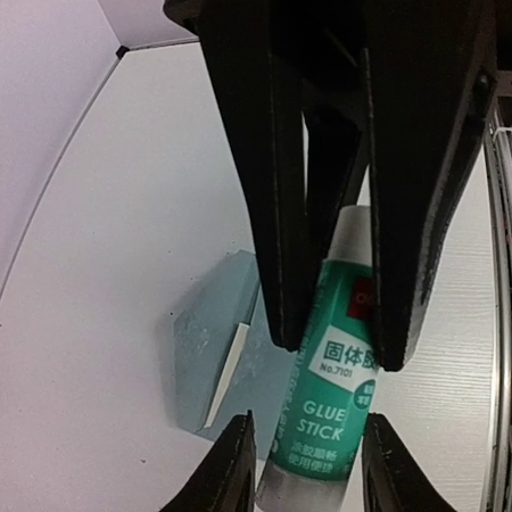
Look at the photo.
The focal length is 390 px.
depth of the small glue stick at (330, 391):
2.9 inches
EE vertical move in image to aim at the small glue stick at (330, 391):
up
